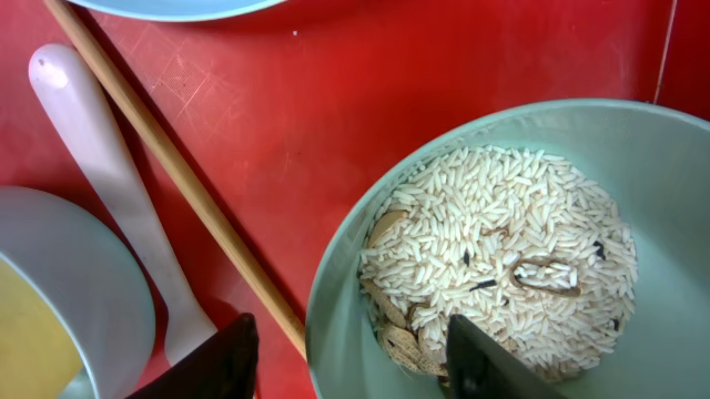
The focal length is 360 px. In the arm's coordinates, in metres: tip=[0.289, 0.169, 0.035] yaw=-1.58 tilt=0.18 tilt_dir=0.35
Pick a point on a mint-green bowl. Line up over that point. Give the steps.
Mint-green bowl: at (635, 143)
Spot straight below the gripper: (356, 286)
Offset right in the image ≈ 0.073 m
Offset up in the image ≈ 0.048 m
Image right, in the arm's axes = (cos(yaw), sin(yaw)) = (cos(-1.58), sin(-1.58)) = (-0.009, -1.000)
Image up, in the arm's axes = (-sin(yaw), cos(yaw)) = (1.000, -0.009)
Move = offset right × image right + offset up × image up = 0.073 × (-0.009, -1.000) + 0.048 × (1.000, -0.009) = (0.047, -0.073) m
New position = tip + move = (0.289, 0.169) + (0.047, -0.073) = (0.336, 0.096) m
Distance to move = √(0.047² + (-0.073)²) = 0.087 m
Lined up before the move (within 0.02 m)? 0.087 ≥ 0.02, so no
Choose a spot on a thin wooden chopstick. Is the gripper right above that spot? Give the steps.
Thin wooden chopstick: at (117, 87)
Spot straight below the gripper: (356, 286)
Offset right in the image ≈ -0.082 m
Offset up in the image ≈ 0.063 m
Image right, in the arm's axes = (cos(yaw), sin(yaw)) = (cos(-1.58), sin(-1.58)) = (-0.009, -1.000)
Image up, in the arm's axes = (-sin(yaw), cos(yaw)) = (1.000, -0.009)
Move = offset right × image right + offset up × image up = -0.082 × (-0.009, -1.000) + 0.063 × (1.000, -0.009) = (0.064, 0.081) m
New position = tip + move = (0.289, 0.169) + (0.064, 0.081) = (0.353, 0.250) m
Distance to move = √(0.064² + 0.081²) = 0.103 m
Lined up (within 0.02 m)? 0.103 ≥ 0.02, so no
